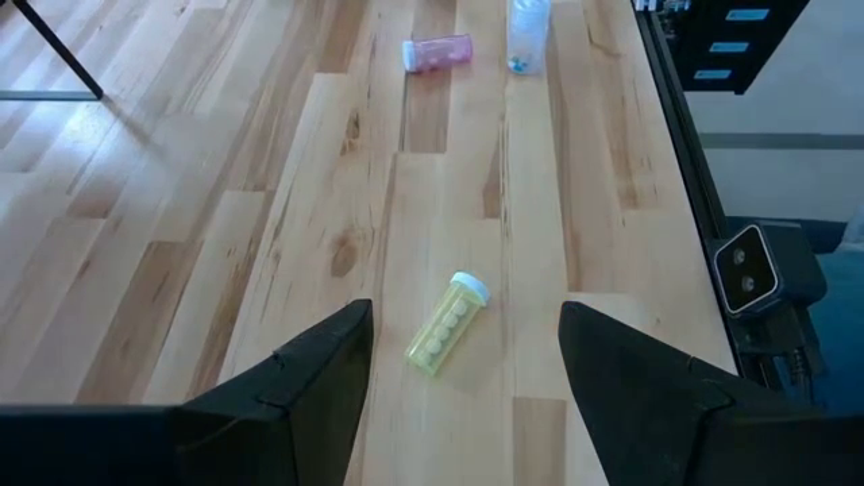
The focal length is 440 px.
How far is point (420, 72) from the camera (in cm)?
41.1
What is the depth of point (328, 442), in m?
0.073
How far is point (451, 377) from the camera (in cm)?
26.5
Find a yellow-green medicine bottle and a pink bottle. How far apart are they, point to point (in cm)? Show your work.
Yellow-green medicine bottle: pixel (466, 296), depth ≈ 29.0 cm
Pink bottle: pixel (429, 54), depth ≈ 40.0 cm
Gap in the image plane ≈ 21.1 cm
Depth gap = 40.0 - 29.0 = 11.0 cm
Straight-line distance = √(gap in the image plane² + depth gap²) = √(21.1² + 11.0²) = 23.8 cm
